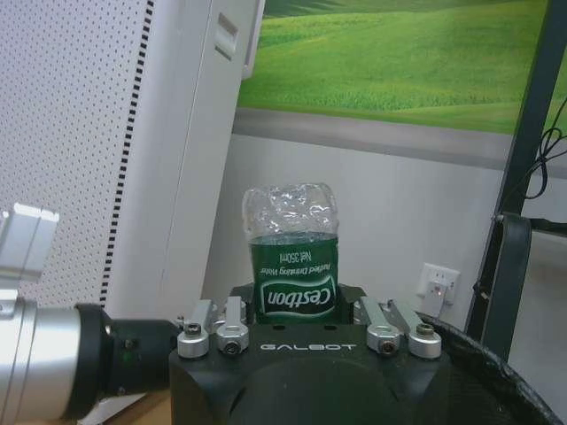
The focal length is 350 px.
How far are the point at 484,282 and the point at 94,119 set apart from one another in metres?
0.813

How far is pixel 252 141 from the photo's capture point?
3.533ft

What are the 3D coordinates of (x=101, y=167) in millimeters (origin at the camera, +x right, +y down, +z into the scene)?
(-314, -84, 610)

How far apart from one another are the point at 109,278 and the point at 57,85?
38.5cm

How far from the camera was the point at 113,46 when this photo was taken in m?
0.597

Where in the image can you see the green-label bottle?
(290, 260)

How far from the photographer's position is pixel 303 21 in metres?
1.006

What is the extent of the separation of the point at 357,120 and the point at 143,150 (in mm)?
586

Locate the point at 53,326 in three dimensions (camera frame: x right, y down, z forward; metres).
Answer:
(-0.127, 0.063, 0.194)

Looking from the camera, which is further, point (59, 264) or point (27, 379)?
point (59, 264)

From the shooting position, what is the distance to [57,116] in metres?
0.659

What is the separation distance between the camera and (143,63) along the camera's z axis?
577mm

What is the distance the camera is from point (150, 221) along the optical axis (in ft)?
2.103

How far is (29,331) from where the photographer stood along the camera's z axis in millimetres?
185

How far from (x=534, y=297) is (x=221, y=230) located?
2.798 ft

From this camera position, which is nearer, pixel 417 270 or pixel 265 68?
pixel 417 270

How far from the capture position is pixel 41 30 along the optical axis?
67.6 cm

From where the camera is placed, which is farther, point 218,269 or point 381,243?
point 218,269
